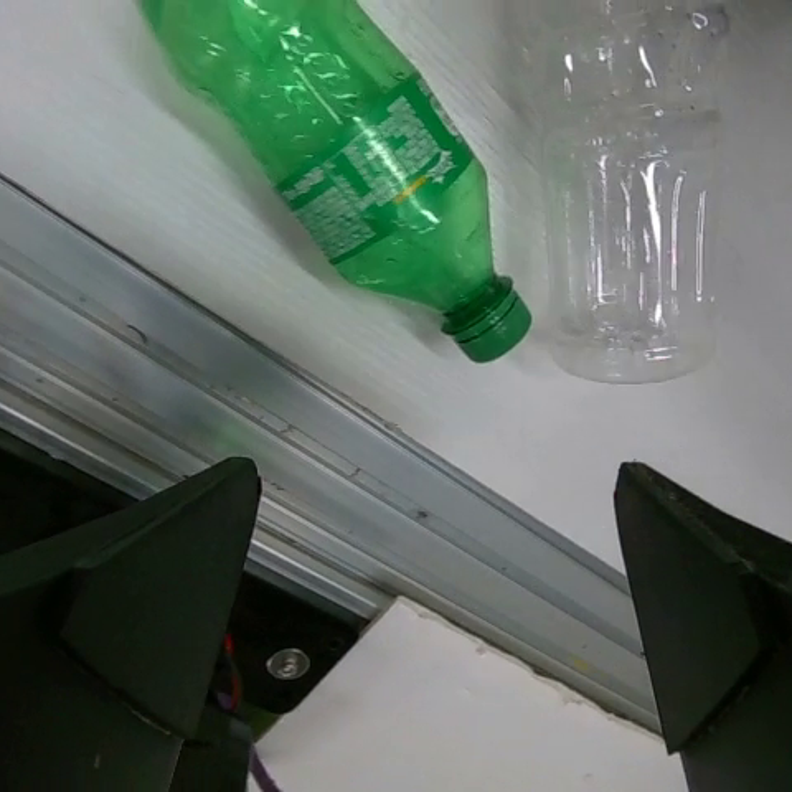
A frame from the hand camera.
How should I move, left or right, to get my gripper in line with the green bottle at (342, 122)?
left

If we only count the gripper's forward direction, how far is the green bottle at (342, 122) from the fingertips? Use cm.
10.3

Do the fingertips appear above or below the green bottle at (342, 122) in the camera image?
below

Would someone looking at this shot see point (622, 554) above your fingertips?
no

